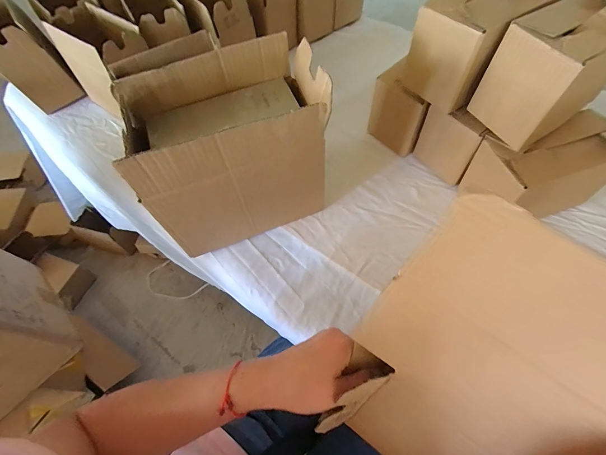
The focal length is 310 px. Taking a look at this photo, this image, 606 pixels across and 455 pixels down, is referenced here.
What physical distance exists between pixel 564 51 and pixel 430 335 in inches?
12.90

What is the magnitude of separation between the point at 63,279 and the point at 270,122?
3.820 feet

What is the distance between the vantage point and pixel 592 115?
0.450 meters

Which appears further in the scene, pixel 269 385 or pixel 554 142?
pixel 554 142

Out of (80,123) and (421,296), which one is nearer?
(421,296)

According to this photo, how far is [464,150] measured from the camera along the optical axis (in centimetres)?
49.5

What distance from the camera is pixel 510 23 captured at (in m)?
0.367

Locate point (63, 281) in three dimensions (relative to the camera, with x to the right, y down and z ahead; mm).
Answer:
(-849, 189, 1105)

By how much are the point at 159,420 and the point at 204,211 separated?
0.249 metres

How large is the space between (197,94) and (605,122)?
1.891 feet

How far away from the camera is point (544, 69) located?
0.346 metres

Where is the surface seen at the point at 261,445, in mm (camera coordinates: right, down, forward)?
(-59, 307, 440)

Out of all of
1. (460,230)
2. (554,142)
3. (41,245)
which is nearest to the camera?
(460,230)

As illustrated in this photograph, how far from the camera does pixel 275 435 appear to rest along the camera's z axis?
449 millimetres

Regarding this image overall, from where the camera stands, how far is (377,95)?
1.835ft

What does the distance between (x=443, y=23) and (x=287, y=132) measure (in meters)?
0.249

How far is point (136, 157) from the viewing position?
1.041ft

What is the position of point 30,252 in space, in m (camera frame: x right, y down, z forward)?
(-0.996, 0.091, 1.142)

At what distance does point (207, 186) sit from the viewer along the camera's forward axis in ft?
1.277

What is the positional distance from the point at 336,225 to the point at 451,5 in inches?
12.99

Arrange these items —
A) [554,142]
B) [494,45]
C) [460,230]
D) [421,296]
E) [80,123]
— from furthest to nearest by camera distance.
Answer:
1. [80,123]
2. [554,142]
3. [494,45]
4. [421,296]
5. [460,230]

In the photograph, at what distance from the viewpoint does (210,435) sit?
42.6cm

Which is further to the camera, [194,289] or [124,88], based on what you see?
[194,289]
